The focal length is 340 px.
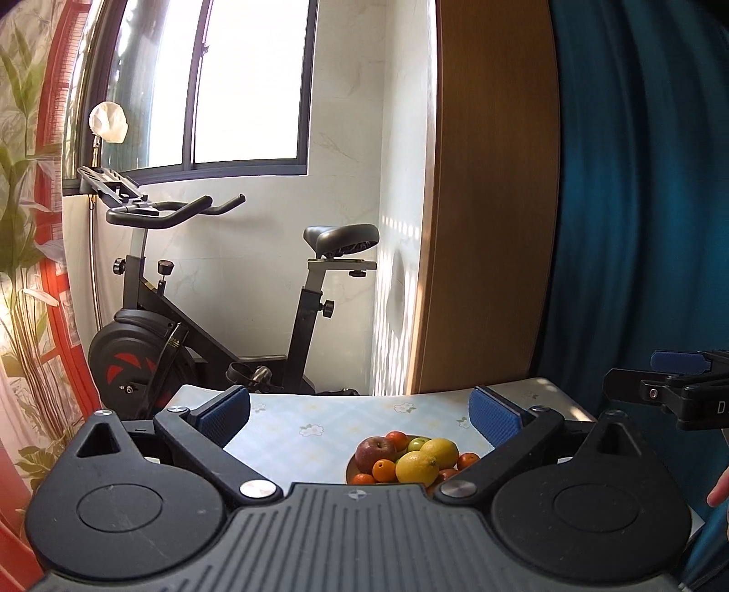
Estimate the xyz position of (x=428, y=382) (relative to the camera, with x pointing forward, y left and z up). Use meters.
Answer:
(0.762, -0.157, -0.171)

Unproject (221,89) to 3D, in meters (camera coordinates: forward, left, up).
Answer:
(1.105, 0.568, 0.903)

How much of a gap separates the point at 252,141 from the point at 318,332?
83.0 centimetres

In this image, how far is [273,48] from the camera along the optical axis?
1.069 m

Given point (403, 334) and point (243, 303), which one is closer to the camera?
point (403, 334)

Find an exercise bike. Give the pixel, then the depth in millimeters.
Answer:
(190,329), 985 millimeters

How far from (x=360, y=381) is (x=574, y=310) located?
95.9 cm

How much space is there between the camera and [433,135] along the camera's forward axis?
1.965 ft

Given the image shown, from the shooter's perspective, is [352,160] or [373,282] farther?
[373,282]

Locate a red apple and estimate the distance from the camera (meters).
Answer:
(376,453), 0.465 meters

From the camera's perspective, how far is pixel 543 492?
0.176 feet

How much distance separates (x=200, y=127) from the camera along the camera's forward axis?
115.3 cm

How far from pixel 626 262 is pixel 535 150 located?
1.029ft

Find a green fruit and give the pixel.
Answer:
(417, 443)

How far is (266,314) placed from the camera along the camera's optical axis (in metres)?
1.297

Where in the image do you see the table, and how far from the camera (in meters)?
(319, 419), 0.636 meters

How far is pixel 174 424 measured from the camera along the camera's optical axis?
0.270ft

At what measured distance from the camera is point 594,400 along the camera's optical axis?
2.157 ft

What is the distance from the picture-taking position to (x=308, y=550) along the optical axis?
4.5cm

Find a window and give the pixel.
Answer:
(246, 82)

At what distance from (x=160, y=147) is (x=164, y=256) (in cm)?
49.0

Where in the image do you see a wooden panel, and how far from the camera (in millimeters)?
(492, 205), 644 millimeters

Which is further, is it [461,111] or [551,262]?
[551,262]
